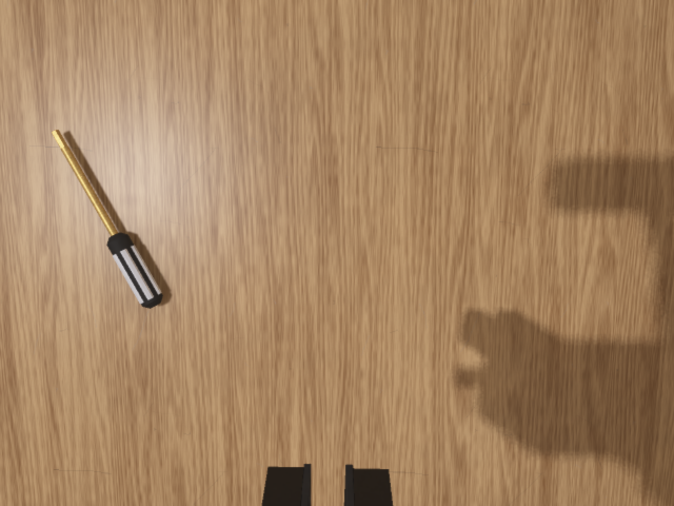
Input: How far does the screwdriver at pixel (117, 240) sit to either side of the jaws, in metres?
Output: About 0.119m left.
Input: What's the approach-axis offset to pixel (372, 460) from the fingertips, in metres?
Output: About 0.152m, forward only.
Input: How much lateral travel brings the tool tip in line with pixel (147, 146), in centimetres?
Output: 10.4cm left or so.
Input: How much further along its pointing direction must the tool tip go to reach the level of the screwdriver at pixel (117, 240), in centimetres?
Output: I'd say 17.3cm.
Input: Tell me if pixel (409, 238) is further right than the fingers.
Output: yes
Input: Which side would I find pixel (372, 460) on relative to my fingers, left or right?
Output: Right, I think.
